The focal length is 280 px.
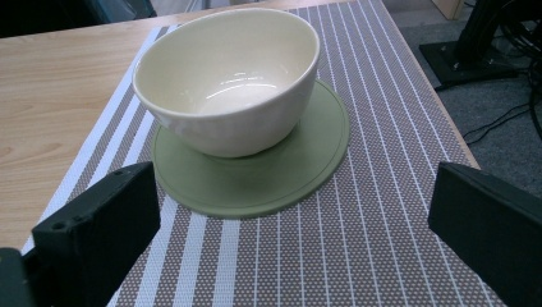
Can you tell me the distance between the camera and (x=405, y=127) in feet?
0.688

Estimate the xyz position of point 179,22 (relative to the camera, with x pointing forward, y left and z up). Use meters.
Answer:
(0.384, 0.126, 0.182)

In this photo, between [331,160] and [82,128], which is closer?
[331,160]

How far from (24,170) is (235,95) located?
19.2cm

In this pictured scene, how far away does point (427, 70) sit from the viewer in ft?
4.109

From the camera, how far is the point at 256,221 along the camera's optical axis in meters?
0.177

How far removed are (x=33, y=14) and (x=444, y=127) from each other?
1.590 metres

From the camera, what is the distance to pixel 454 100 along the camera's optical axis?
112.1cm

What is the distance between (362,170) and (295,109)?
0.065m

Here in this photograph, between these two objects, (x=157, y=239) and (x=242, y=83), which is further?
(x=242, y=83)

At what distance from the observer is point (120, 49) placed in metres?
0.356

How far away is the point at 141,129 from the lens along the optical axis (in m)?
0.250

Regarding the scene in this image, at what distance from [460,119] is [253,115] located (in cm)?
117.4

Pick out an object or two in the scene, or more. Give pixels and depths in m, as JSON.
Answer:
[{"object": "bowl", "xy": [228, 79], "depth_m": 0.242}, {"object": "green saucer", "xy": [301, 173], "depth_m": 0.190}]

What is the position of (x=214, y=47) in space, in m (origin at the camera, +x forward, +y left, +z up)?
(0.226, 0.046, 0.086)

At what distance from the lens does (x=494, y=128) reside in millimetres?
1006

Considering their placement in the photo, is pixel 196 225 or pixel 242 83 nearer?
pixel 196 225

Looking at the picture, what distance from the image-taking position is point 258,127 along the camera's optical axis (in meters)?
0.155
